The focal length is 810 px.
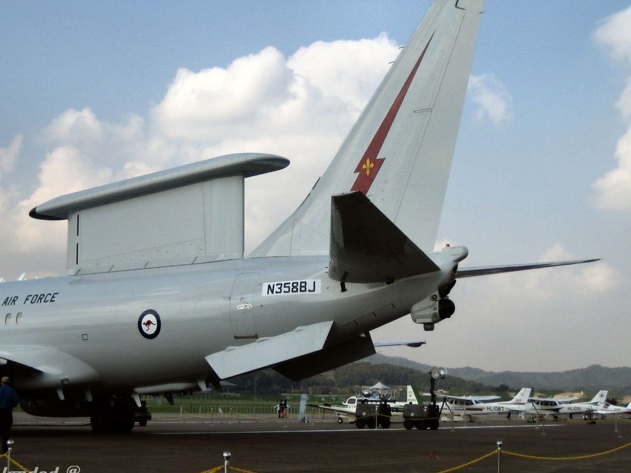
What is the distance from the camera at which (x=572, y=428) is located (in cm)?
3330

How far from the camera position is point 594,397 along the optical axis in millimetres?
59267

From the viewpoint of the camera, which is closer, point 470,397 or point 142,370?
point 142,370

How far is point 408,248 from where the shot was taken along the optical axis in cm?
1460

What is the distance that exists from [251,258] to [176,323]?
7.40 ft

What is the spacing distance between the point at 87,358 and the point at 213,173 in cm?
535

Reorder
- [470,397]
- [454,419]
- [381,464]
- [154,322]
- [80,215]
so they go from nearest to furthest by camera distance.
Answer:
[381,464], [154,322], [80,215], [454,419], [470,397]

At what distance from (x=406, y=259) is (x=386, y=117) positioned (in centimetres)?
415

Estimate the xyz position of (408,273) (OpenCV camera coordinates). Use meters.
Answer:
(1.80, 0.73, 15.74)

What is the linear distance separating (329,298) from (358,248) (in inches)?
76.3

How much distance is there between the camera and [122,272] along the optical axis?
67.4ft

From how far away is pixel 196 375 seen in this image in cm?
1845

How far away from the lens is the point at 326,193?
60.4 feet

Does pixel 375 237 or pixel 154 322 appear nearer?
pixel 375 237

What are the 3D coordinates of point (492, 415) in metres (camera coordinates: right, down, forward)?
(12.54, 12.66, 57.30)

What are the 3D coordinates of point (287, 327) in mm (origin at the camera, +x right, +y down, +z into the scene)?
(-576, 1866, 16717)

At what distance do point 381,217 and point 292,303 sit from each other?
4.17 m

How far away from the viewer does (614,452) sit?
1801cm

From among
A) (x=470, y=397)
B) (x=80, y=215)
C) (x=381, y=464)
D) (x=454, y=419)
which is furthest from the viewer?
(x=470, y=397)

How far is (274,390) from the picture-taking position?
55.8 m

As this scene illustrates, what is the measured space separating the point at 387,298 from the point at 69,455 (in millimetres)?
6712

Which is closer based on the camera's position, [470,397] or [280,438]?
[280,438]

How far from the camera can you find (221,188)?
1964cm
